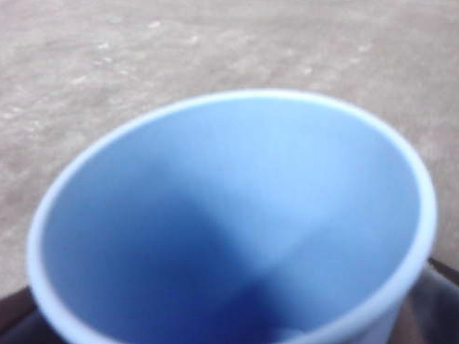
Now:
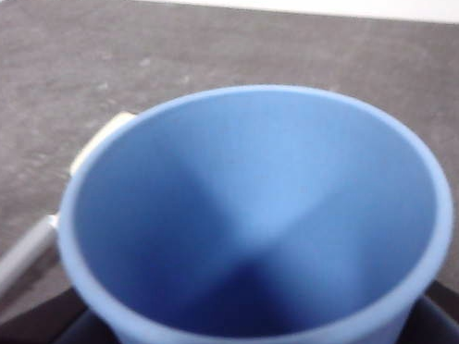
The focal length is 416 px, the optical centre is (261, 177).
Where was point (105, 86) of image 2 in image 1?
[105, 46]
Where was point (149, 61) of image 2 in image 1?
[159, 23]
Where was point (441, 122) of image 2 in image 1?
out of view
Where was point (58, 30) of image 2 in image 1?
out of view
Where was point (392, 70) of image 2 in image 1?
[440, 30]
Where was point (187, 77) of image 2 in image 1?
[195, 37]
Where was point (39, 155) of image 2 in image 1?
[12, 108]
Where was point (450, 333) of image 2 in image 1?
on the gripper
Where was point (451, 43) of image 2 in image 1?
out of view
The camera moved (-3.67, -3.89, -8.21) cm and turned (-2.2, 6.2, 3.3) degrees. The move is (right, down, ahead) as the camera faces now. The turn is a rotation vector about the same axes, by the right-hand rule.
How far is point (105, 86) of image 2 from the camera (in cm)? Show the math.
Match in image 1: (105, 46)
Lens distortion: small
With the camera's turn undone = (105, 46) rotated by (2.2, -6.2, -3.3) degrees = (40, 32)
Disparity in x = 40 - 105 = -65 px
Pixels from centre = 40 - 261 = -221 px
Depth = (focal length * move right - pixels from centre * move ahead) / disparity = (416 * (-3.67) - (-221) * (-8.21)) / (-65) = (-1526.72 - 1814.41) / (-65) = -3341.13 / (-65) = 51.4 cm
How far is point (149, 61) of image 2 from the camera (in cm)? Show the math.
Match in image 1: (159, 23)
Lens distortion: small
With the camera's turn undone = (159, 23) rotated by (2.2, -6.2, -3.3) degrees = (98, 7)
Disparity in y = 7 - 61 = -54 px
Pixels from centre = 7 - 177 = -170 px
Depth = (focal length * move down - pixels from centre * move ahead) / disparity = (416 * (-3.89) - (-170) * (-8.21)) / (-54) = (-1618.24 - 1395.7) / (-54) = -3013.94 / (-54) = 55.8 cm
